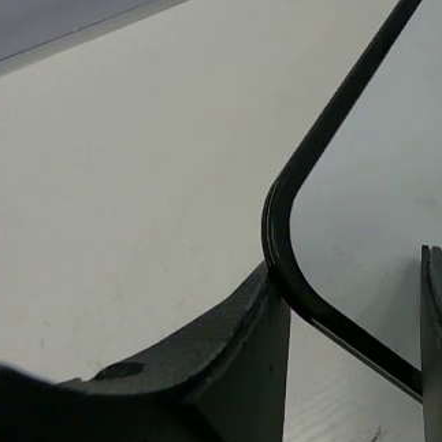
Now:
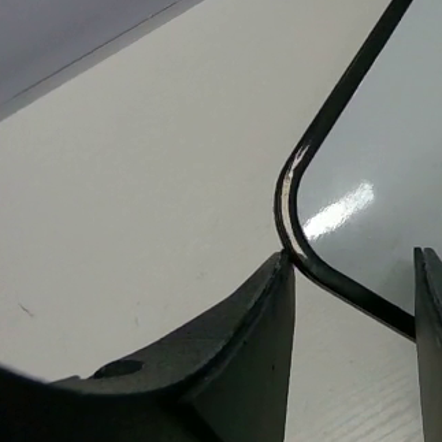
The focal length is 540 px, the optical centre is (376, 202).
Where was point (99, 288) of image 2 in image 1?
[0, 304]
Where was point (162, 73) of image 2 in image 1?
[88, 86]
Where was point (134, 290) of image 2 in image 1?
[42, 308]
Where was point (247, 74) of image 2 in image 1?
[179, 97]
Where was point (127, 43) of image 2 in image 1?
[51, 52]
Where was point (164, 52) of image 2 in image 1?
[92, 66]
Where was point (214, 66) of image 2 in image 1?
[145, 86]
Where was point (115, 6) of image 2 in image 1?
[40, 13]
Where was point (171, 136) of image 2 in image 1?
[94, 151]
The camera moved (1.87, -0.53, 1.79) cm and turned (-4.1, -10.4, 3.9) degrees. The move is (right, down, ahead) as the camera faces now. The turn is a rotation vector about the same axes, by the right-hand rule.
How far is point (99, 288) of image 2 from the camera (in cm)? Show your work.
In image 1: (0, 304)
Lens distortion: too large to triangulate
Depth ≈ 36.9 cm
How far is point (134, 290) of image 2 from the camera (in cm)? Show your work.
In image 1: (42, 308)
Lens distortion: too large to triangulate
Depth ≈ 36.2 cm
